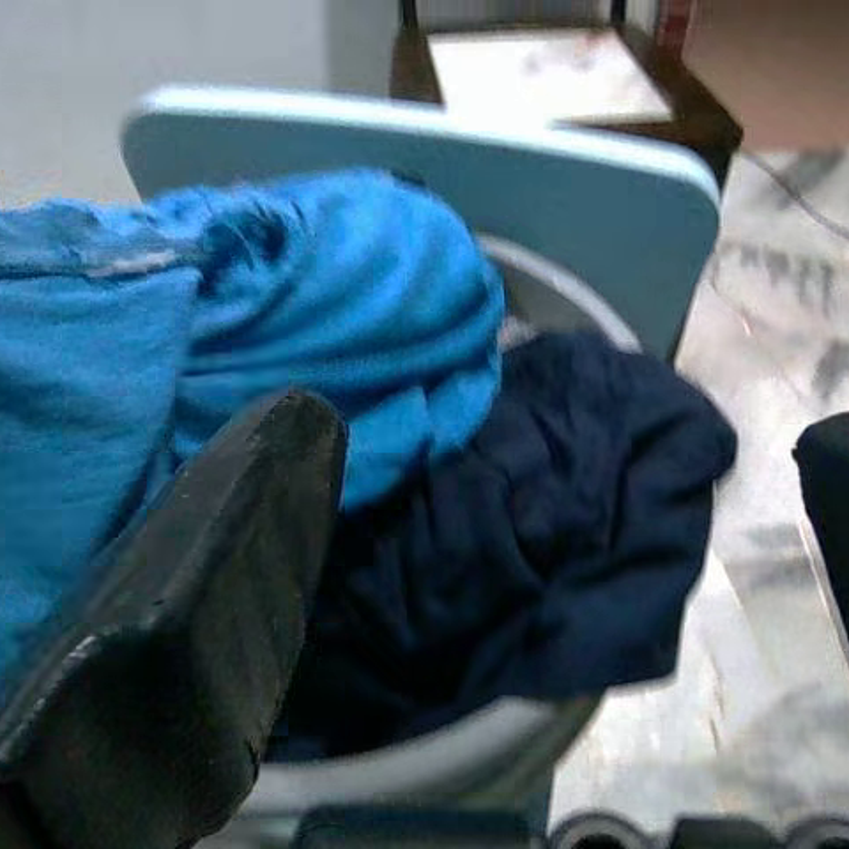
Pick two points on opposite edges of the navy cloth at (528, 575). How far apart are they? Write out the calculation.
True span ~ 14.2 cm
Opposite edges: (346, 519), (680, 622)
Span in the image = sqrt((680 - 346)**2 + (622 - 519)**2) = 350 px
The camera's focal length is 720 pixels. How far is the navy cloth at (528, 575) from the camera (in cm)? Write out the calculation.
Distance from the camera = focal length * true span / span in the image = 720 * 14.2 / 350 = 29.2 cm
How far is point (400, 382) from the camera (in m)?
0.308
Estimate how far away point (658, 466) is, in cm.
30.6
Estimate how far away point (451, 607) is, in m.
0.300
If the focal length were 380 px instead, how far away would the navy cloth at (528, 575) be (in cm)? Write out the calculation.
Distance from the camera = focal length * true span / span in the image = 380 * 14.2 / 350 = 15.4 cm
